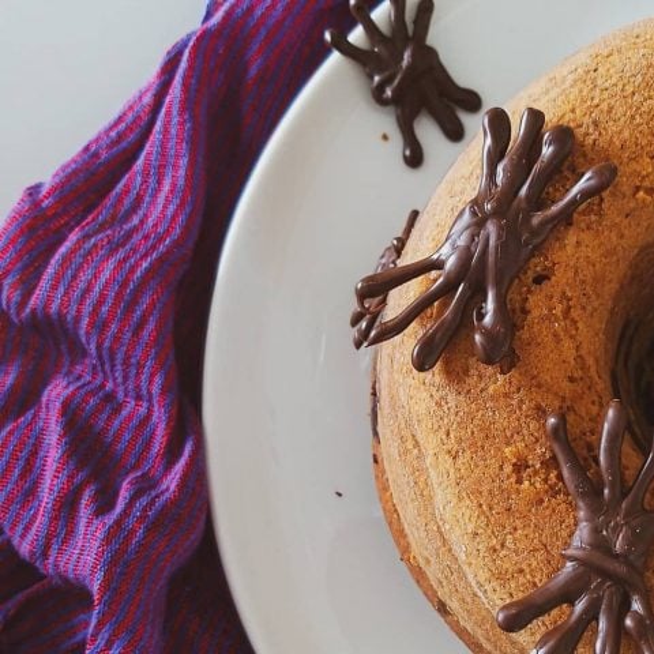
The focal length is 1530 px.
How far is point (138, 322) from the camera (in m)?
0.545
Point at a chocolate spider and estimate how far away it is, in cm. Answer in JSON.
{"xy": [487, 240], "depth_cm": 43.6}
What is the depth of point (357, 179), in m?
0.567
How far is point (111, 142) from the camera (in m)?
0.569
